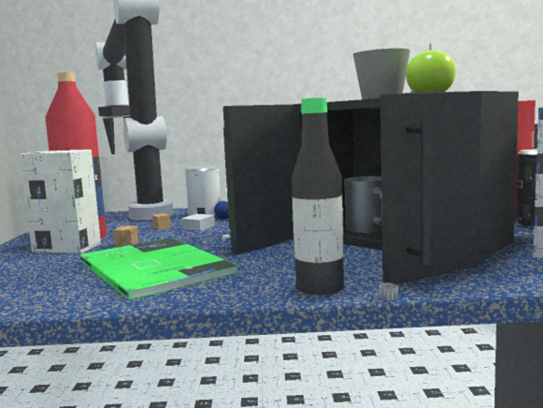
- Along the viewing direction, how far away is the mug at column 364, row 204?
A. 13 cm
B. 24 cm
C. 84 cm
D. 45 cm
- C.
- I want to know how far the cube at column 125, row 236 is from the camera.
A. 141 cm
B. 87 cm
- B.
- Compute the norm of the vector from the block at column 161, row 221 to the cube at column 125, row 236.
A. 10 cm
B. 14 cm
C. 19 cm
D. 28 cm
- B.
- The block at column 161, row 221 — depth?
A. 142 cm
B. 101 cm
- B.
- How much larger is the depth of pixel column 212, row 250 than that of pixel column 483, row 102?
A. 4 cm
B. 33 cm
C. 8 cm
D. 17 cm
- D.
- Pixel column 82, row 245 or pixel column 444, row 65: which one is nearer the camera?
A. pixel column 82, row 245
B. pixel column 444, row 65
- B.
